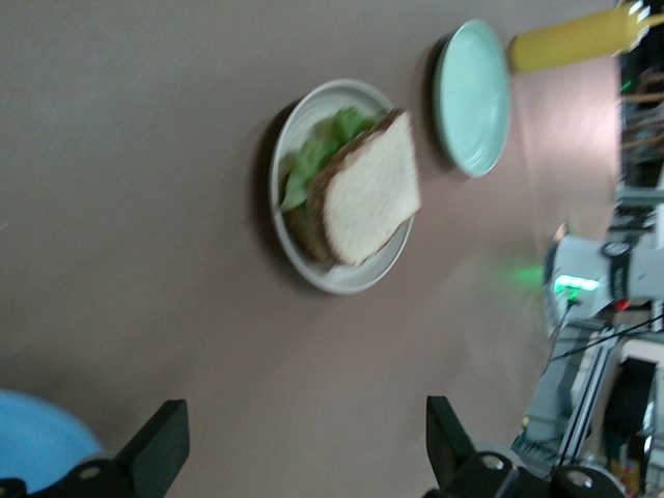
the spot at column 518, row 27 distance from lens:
27.8 inches
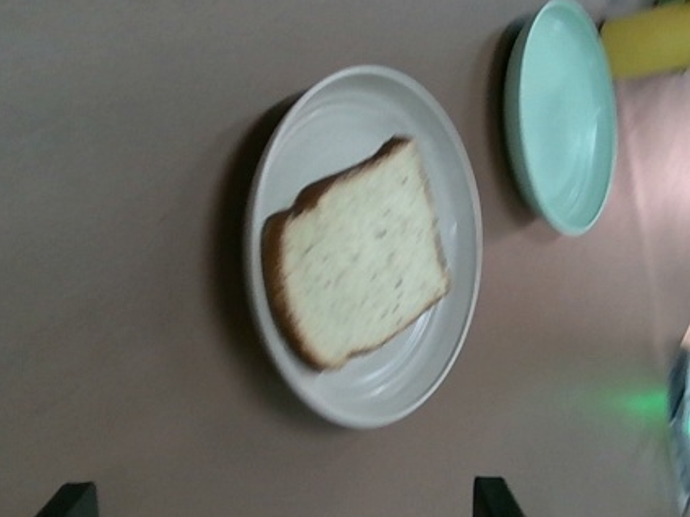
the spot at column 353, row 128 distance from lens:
14.8 inches
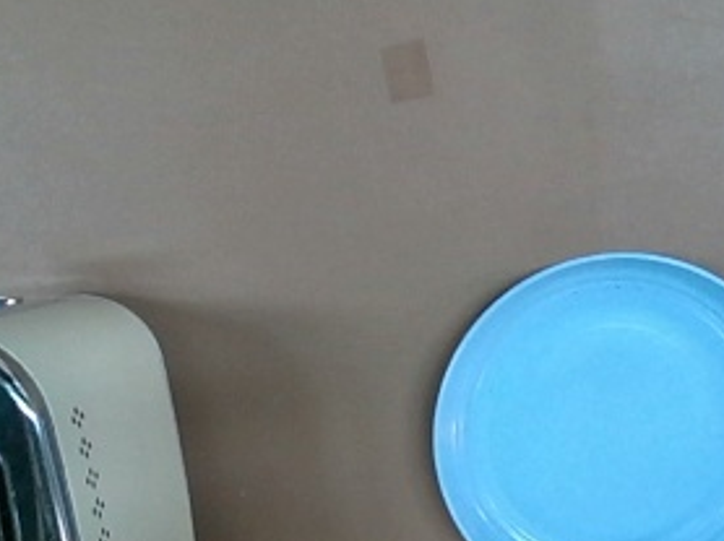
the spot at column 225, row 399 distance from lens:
22.3 inches
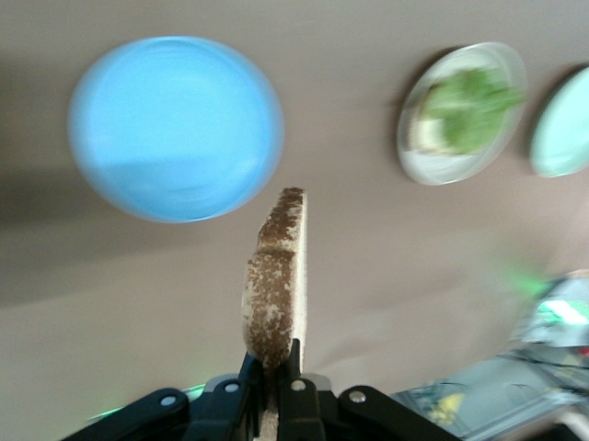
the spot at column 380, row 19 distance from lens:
16.6 inches
